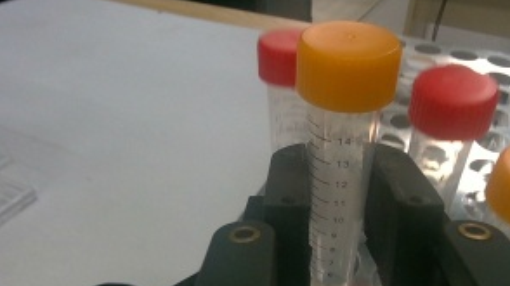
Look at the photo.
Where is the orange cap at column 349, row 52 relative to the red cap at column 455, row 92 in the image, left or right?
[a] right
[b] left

b

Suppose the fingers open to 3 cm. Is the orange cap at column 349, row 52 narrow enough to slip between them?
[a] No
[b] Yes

b

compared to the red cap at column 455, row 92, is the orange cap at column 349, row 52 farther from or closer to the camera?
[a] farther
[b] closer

b

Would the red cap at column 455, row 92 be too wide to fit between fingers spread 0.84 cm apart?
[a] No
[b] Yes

b

